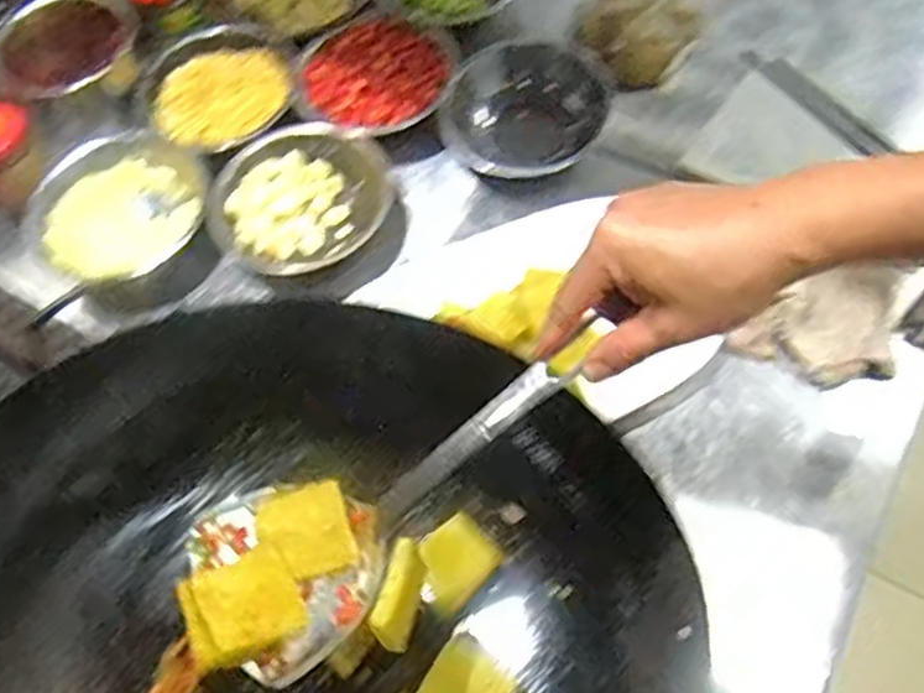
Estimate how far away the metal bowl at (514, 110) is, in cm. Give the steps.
Edge pixels: (437, 110), (610, 110)
True span: about 17.0 cm
Apparent span = 610 - 437 = 173 px
Focal length: about 850 px
Depth = focal length * true span / apparent span = 850 * 17.0 / 173 = 83.5 cm
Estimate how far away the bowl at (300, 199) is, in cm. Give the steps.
Edge pixels: (206, 200), (394, 200)
True span: about 18.1 cm
Apparent span = 394 - 206 = 188 px
Depth = focal length * true span / apparent span = 850 * 18.1 / 188 = 81.8 cm
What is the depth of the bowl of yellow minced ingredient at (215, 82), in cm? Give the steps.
Edge pixels: (138, 92), (294, 91)
True span: about 16.3 cm
Apparent span = sqrt((294 - 138)^2 + (92 - 91)^2) = 156 px
Depth = focal length * true span / apparent span = 850 * 16.3 / 156 = 88.8 cm
